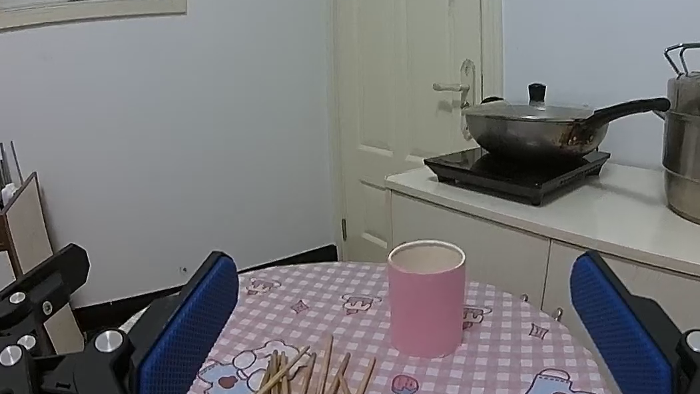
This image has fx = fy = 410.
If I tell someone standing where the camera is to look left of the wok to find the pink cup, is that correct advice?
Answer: yes
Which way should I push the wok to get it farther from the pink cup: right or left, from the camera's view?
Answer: right
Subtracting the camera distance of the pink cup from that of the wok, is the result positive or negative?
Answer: positive
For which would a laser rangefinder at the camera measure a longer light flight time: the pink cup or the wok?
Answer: the wok
